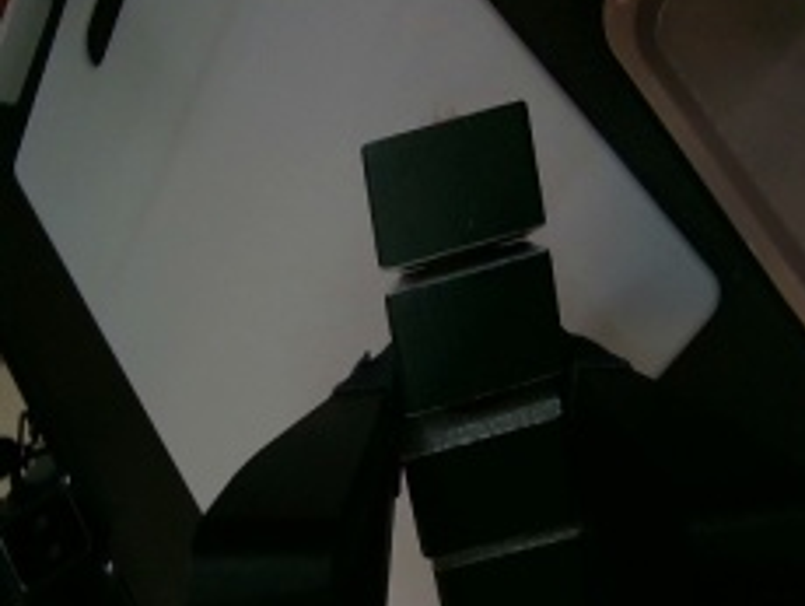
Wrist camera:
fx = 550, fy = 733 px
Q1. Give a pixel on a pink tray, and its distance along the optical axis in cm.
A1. [789, 61], 19.3 centimeters

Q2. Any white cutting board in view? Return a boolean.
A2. True

